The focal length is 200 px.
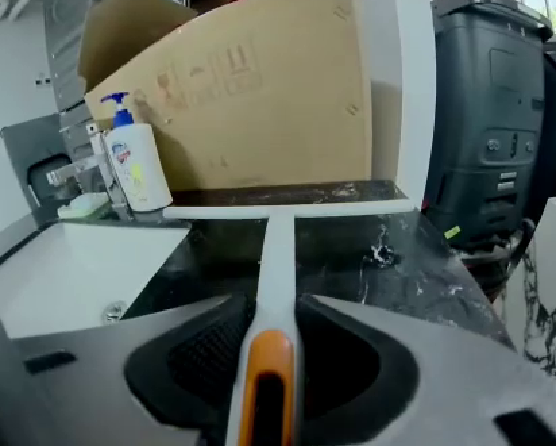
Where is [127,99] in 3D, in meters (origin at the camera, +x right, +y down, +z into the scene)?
(-0.260, -0.205, 0.260)

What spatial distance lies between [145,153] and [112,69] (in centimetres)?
30.2

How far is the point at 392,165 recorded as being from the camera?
515 mm

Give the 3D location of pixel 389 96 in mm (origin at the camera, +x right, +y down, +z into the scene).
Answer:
(304, -330, 445)

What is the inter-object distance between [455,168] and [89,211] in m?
1.033

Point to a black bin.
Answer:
(499,125)

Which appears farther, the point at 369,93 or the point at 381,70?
the point at 381,70

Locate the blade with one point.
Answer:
(284, 210)

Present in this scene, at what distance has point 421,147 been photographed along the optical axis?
1.480 ft

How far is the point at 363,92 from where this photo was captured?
0.228 m

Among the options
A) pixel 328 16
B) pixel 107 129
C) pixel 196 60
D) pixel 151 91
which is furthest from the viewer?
pixel 107 129

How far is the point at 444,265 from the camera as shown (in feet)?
0.475

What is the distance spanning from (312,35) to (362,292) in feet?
0.908

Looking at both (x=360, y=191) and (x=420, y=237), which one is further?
(x=360, y=191)

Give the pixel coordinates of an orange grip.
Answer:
[263,398]

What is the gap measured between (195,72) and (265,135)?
0.452 ft

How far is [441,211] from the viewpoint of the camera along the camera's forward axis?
0.645 meters

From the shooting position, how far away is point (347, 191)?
294 mm

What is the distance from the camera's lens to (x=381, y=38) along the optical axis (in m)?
0.384

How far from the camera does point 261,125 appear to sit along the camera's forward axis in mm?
272
